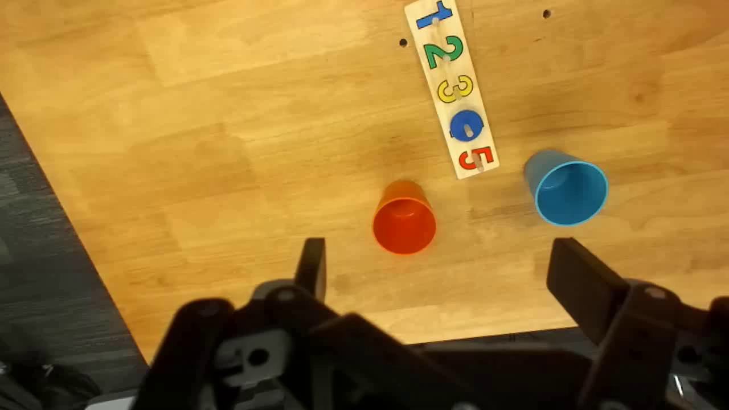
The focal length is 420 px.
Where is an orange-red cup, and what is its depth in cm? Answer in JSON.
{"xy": [405, 225], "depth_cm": 56.5}
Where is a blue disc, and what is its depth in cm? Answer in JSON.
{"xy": [467, 125], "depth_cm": 50.9}
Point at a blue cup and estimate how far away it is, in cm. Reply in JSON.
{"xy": [570, 193], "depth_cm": 51.0}
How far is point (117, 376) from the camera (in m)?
1.73
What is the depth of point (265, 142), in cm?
54.5
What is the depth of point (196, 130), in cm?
54.6
